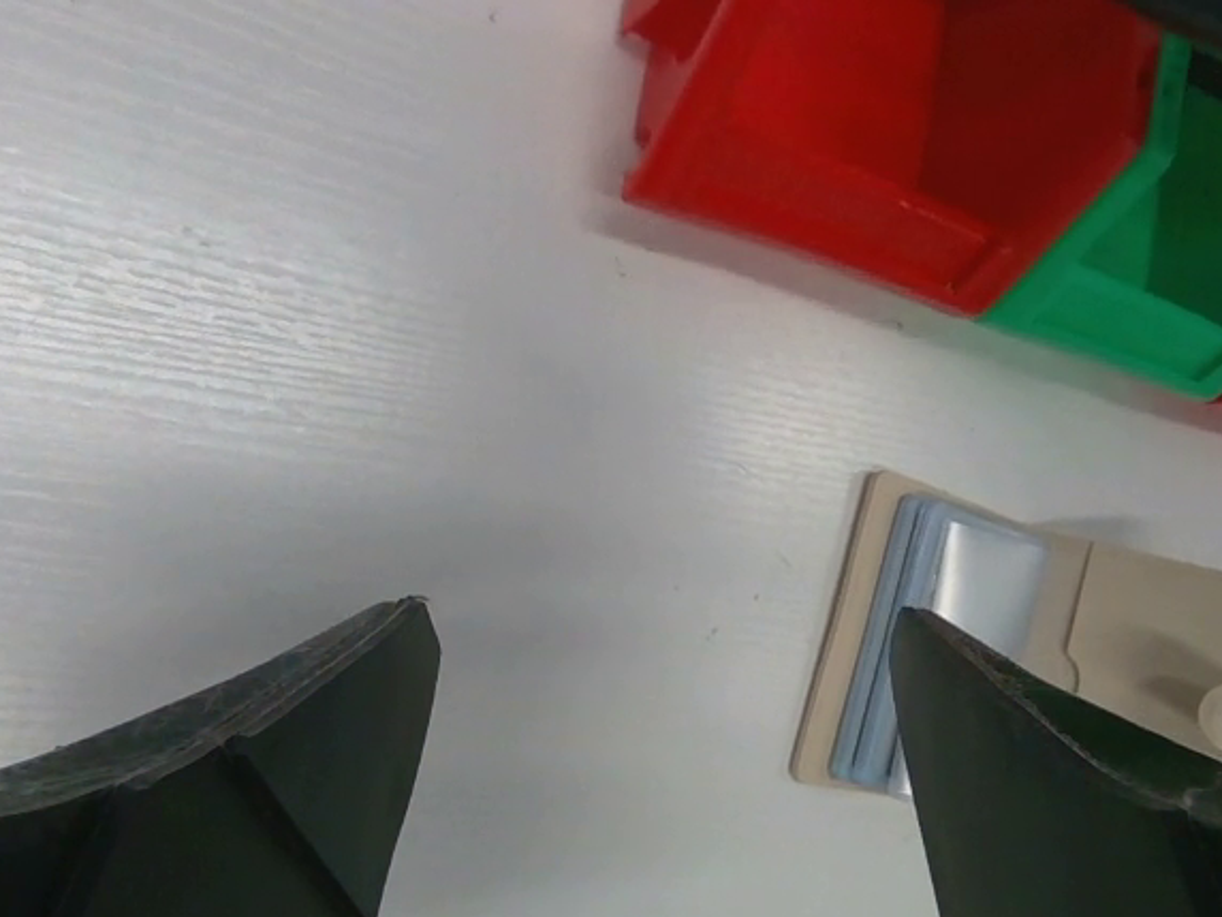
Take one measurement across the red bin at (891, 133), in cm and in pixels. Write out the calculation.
True size ≈ 12.3 cm
Edge pixels: (644, 157), (1133, 157)
Apparent size = 1133 - 644 = 489 px
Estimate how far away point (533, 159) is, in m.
0.241
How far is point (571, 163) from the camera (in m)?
0.246
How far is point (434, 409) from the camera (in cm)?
23.4
